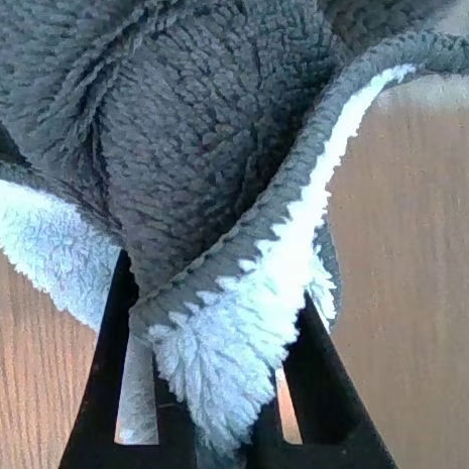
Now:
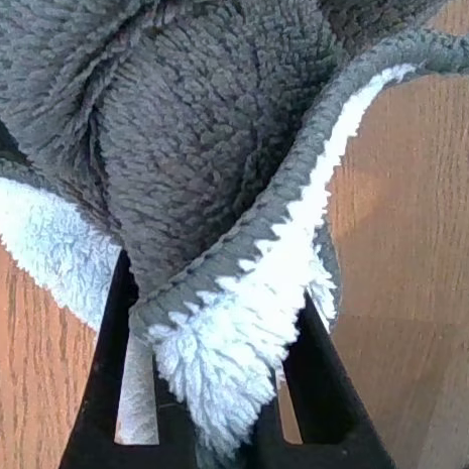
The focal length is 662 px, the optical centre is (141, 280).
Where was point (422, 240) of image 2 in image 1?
[380, 396]
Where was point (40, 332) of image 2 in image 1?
out of view
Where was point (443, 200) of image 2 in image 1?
[401, 356]
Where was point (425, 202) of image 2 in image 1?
[381, 359]
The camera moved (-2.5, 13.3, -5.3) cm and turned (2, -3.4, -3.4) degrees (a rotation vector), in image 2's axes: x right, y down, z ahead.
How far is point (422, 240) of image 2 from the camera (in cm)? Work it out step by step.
Same point in image 1: (380, 396)
Lens distortion: small
Without the rotation = (380, 396) rotated by (-2, 3.4, 3.4) degrees = (419, 439)
Disparity in y = 439 - 240 = 199 px
Pixels from centre = 439 - 280 = 159 px
Depth = (focal length * move down - pixels from centre * move ahead) / disparity = (662 * 13.3 - 159 * (-5.3)) / 199 = (8804.6 - (-842.7)) / 199 = 9647.3 / 199 = 48.5 cm
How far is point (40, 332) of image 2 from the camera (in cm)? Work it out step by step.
Same point in image 1: out of view, so can't triangulate
Depth ≈ 51.9 cm
